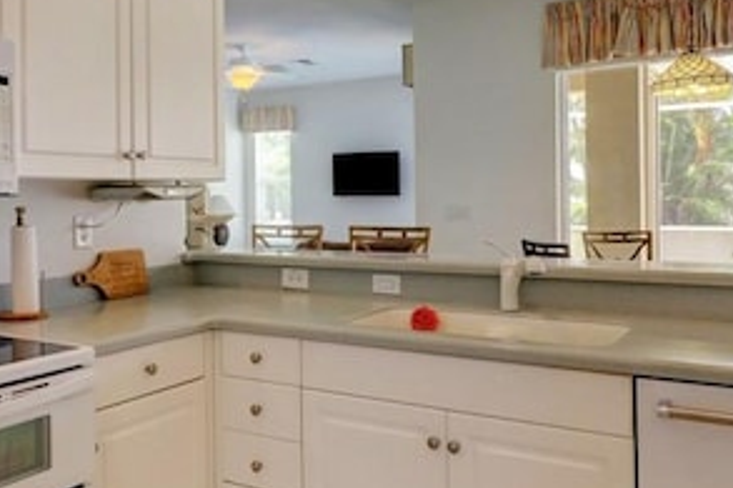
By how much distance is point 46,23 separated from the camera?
2035 mm

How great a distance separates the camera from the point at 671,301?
2.22 meters

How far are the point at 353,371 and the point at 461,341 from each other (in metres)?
0.33

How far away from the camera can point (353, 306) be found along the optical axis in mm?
2493

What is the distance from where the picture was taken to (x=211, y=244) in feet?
10.2

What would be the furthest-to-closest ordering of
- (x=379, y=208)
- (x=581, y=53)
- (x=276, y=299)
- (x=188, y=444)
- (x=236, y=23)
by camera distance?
(x=379, y=208) > (x=236, y=23) > (x=581, y=53) > (x=276, y=299) > (x=188, y=444)

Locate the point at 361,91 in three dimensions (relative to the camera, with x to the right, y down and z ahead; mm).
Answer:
(-86, -1830, 8731)

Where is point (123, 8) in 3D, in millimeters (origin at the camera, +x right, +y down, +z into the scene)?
(-780, -753, 2271)

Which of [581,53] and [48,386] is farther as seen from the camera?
[581,53]

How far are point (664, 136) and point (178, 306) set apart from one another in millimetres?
4285

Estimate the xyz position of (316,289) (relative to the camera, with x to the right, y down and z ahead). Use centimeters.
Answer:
(-20, 17, 279)

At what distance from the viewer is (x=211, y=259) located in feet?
9.73

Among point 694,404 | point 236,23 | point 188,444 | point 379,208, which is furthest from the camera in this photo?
point 379,208

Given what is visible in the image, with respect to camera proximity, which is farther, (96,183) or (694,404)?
(96,183)

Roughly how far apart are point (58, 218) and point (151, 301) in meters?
0.43

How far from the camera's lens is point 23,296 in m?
2.18

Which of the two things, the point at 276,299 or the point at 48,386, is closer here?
the point at 48,386

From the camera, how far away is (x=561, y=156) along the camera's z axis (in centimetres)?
516

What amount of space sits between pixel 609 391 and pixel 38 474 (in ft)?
4.25

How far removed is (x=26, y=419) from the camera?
1599 mm

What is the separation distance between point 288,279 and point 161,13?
1.09 metres

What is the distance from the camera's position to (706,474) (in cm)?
162

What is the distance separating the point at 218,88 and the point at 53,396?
4.55 feet
